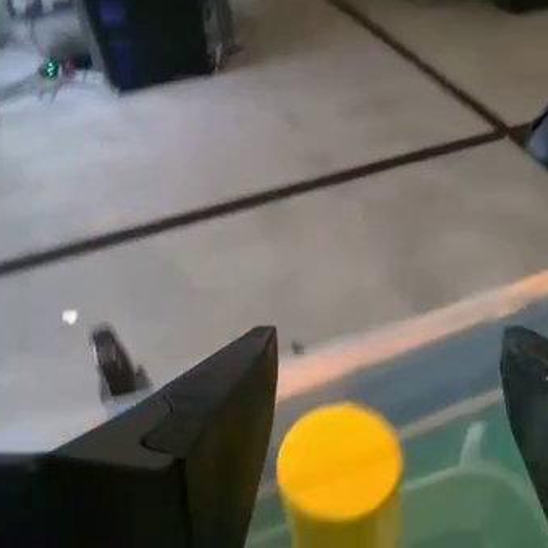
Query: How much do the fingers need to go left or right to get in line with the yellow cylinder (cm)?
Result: 1.1 cm to the left
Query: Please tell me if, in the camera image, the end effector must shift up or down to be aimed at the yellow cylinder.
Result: down
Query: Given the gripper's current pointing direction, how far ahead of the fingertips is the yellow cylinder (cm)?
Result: 0.7 cm
